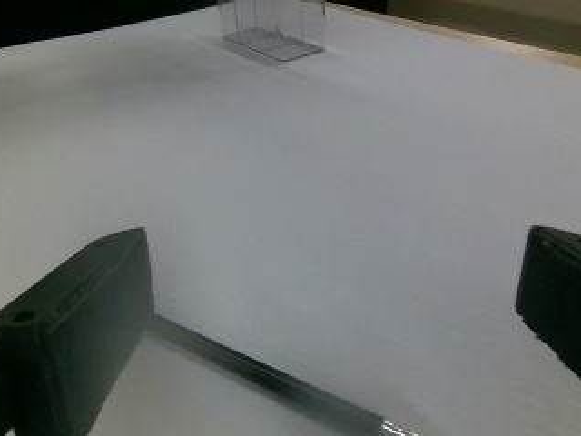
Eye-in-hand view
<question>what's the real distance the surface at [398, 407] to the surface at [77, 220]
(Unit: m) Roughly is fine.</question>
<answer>0.19</answer>
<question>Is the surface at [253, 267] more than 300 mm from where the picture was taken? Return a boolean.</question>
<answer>false</answer>
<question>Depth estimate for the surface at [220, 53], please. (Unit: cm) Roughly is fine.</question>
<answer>43</answer>
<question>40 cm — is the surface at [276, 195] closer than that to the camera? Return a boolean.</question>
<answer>true</answer>
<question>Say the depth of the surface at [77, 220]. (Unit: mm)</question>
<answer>221</answer>
